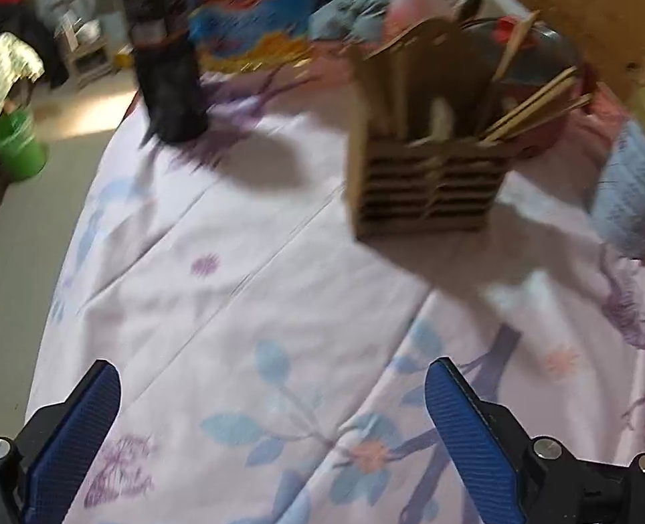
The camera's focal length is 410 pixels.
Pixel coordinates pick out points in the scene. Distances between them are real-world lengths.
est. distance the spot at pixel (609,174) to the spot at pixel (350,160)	32.0 centimetres
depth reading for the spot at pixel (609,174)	39.7 centimetres
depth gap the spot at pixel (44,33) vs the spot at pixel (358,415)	126.8 centimetres
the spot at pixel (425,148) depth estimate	31.3 centimetres
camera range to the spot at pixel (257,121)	49.0 centimetres
